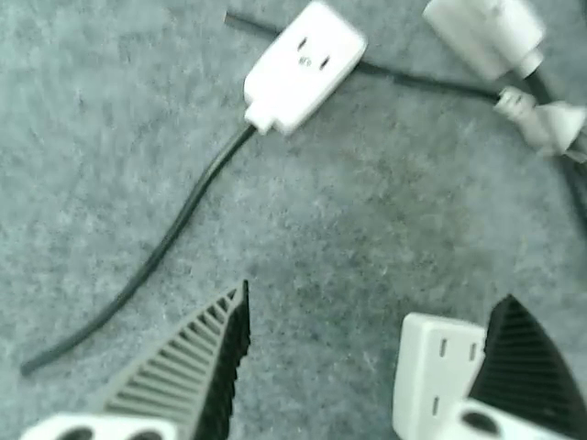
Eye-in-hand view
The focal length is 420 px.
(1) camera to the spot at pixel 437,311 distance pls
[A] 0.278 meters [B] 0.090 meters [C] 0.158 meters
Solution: [C] 0.158 meters
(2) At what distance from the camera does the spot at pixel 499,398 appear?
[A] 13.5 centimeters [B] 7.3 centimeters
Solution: [B] 7.3 centimeters
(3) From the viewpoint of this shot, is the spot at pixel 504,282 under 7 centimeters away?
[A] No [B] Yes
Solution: [A] No
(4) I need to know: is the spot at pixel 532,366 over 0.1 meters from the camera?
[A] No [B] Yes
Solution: [A] No
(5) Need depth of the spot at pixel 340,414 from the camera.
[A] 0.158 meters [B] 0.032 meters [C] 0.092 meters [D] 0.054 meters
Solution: [A] 0.158 meters
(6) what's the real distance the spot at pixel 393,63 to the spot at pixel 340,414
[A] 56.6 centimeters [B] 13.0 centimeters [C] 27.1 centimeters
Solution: [B] 13.0 centimeters
